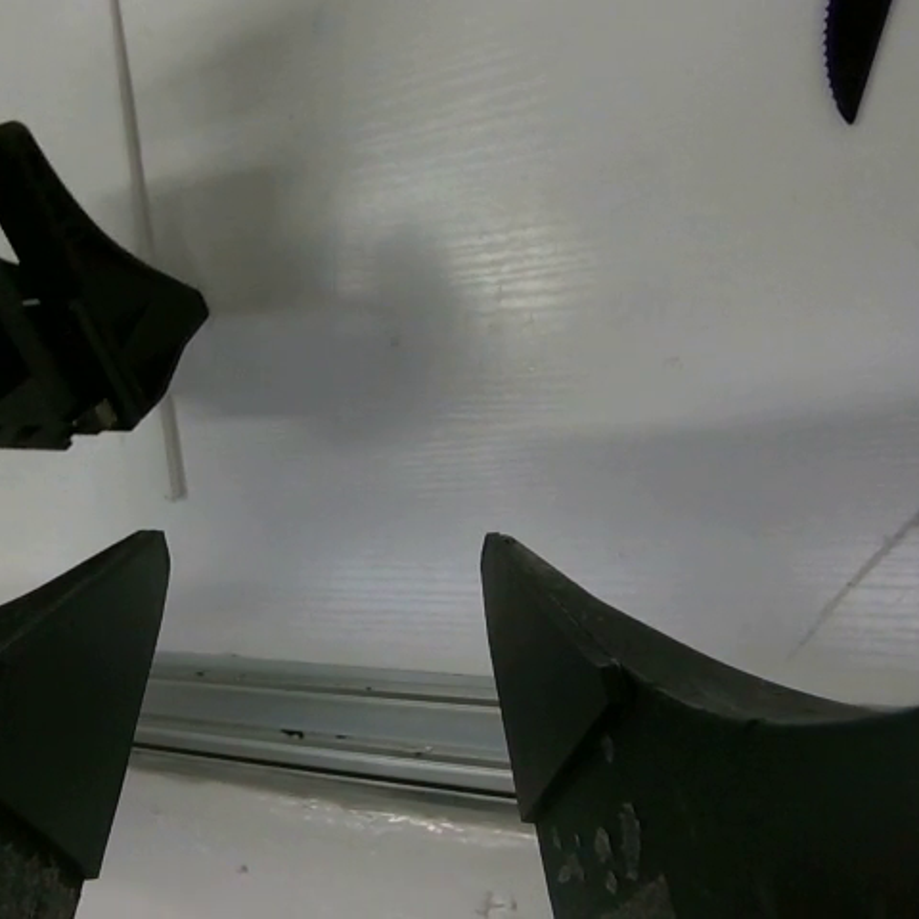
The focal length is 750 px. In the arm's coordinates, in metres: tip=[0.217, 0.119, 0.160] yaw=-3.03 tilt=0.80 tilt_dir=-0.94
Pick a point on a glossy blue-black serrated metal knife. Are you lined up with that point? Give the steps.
Glossy blue-black serrated metal knife: at (845, 39)
Where the gripper would land if lowered straight down: (516, 436)
Error right in the picture ≈ 0.090 m
Error up in the picture ≈ 0.122 m
Picture right, in the arm's axes = (cos(yaw), sin(yaw)) = (cos(-3.03), sin(-3.03)) = (-0.994, -0.111)
Picture up, in the arm's axes = (-sin(yaw), cos(yaw)) = (0.111, -0.994)
Move = error right × picture right + error up × picture up = 0.090 × (-0.994, -0.111) + 0.122 × (0.111, -0.994) = (-0.076, -0.131) m
New position = tip + move = (0.217, 0.119) + (-0.076, -0.131) = (0.141, -0.012) m
Distance to move = √((-0.076)² + (-0.131)²) = 0.151 m
Lined up (within 0.02 m)? 0.151 ≥ 0.02, so no
